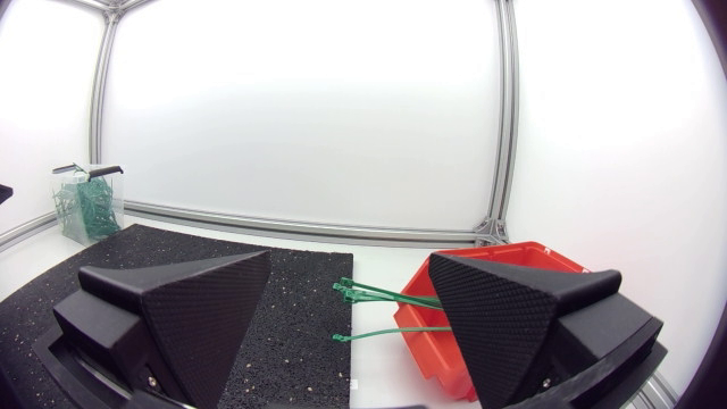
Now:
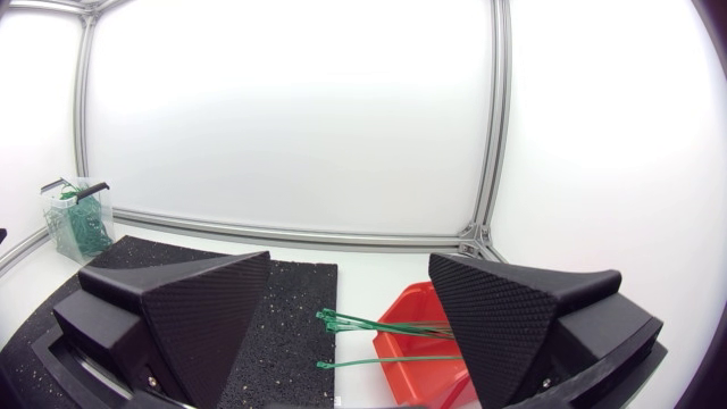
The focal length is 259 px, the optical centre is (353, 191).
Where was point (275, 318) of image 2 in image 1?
[287, 299]
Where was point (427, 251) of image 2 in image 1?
[442, 246]
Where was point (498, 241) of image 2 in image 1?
[514, 235]
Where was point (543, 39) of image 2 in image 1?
[546, 34]
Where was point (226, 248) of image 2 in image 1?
[236, 238]
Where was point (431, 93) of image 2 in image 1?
[443, 90]
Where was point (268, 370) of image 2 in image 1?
[276, 349]
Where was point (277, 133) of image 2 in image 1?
[295, 125]
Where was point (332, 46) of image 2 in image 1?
[349, 44]
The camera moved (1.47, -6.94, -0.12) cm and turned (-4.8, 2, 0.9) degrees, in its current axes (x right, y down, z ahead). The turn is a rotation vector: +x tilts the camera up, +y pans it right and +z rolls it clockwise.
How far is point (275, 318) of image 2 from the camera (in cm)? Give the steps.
Match in image 1: (287, 299)
Lens distortion: too large to triangulate
Estimated depth ≈ 36.2 cm
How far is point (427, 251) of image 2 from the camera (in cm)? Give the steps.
Match in image 1: (442, 246)
Lens distortion: small
With the camera's turn undone = (442, 246) rotated by (4.8, -2, -0.9) degrees = (432, 222)
Shift in y = 222 - 251 = -29 px
Pixels from centre = 222 - 191 = 31 px
Depth = (focal length × move down - pixels from centre × move ahead) / shift = (259 × (-6.94) - 31 × (-0.12)) / (-29) = (-1797.46 - (-3.72)) / (-29) = -1793.74 / (-29) = 61.9 cm
